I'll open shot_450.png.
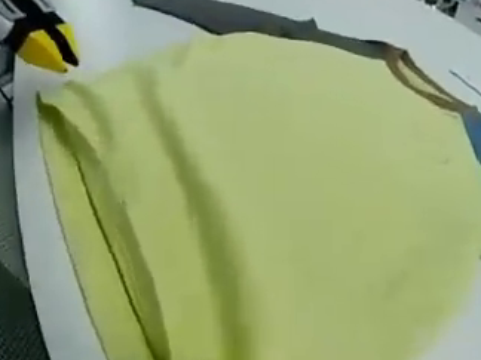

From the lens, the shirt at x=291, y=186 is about 196 mm away.
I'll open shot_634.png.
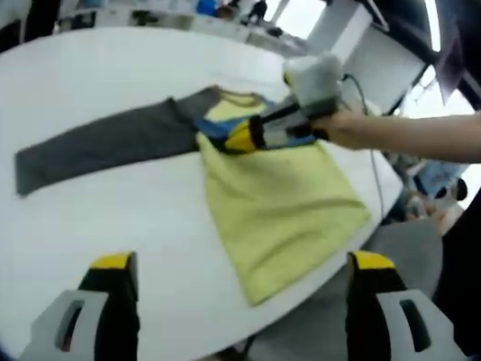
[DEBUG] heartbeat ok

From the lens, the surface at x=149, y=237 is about 188 mm away.
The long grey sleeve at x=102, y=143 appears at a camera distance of 226 mm.
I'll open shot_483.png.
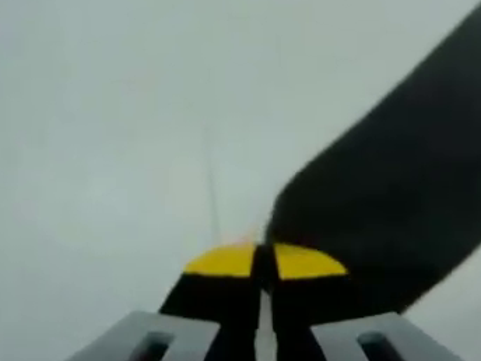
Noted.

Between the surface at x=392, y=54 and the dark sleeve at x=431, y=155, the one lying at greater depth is the surface at x=392, y=54.
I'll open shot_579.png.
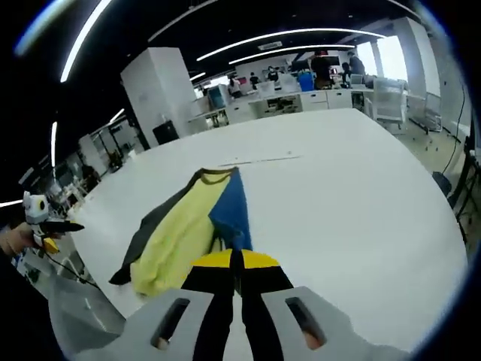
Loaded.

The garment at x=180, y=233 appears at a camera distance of 347 mm.
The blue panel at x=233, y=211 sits 345 mm from the camera.
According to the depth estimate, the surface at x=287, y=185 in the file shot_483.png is 150 mm from the camera.
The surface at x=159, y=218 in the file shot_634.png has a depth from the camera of 207 mm.
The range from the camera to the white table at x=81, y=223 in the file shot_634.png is 157 mm.
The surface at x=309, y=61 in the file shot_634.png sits 186 mm from the camera.
